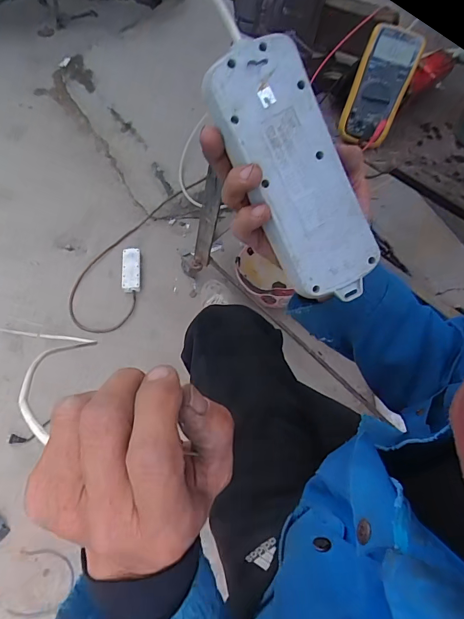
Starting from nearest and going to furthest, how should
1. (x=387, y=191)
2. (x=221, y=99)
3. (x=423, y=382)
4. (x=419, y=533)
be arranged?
(x=419, y=533), (x=221, y=99), (x=423, y=382), (x=387, y=191)

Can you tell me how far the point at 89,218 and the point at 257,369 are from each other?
1.09m

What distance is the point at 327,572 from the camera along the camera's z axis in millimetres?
287

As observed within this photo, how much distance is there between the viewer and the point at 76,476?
0.569 feet

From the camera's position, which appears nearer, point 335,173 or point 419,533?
point 419,533

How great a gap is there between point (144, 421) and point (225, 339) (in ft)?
1.50

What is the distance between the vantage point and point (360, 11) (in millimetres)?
959

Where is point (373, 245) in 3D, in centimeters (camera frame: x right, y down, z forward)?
(11.4, -5.1, 31.5)

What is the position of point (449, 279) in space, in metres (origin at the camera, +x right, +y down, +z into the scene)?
(0.777, -0.106, 1.399)

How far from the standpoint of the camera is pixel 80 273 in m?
1.42

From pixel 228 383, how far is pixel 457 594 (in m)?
0.43

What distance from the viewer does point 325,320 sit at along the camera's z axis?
40.5 centimetres

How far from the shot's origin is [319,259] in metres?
0.31

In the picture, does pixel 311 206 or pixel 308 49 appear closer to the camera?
pixel 311 206

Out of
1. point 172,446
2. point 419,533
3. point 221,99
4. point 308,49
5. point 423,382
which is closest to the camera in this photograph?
point 172,446

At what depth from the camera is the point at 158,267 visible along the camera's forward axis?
1.41 metres

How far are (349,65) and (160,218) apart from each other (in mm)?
895

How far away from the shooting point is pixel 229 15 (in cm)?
103.4

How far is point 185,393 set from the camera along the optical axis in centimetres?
19.4

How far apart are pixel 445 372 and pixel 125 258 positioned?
118.6cm

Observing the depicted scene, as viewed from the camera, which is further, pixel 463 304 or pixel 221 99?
pixel 463 304

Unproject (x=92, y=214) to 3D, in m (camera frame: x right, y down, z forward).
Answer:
(-0.518, -0.351, 1.453)

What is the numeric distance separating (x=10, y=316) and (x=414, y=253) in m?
1.42
